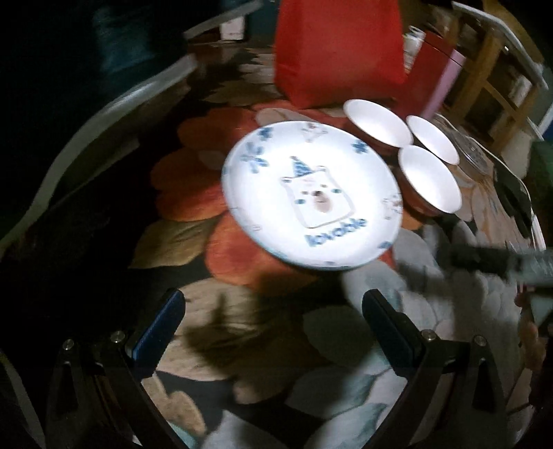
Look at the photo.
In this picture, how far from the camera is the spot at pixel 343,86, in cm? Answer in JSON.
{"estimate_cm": 29.0}
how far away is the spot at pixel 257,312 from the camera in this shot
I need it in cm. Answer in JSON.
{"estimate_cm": 18.0}
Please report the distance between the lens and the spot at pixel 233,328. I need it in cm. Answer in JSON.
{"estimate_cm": 17.2}
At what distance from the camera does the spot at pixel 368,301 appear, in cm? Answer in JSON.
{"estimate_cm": 10.4}
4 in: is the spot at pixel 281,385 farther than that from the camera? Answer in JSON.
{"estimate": true}
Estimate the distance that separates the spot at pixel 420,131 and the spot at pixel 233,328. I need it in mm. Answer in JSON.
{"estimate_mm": 420}
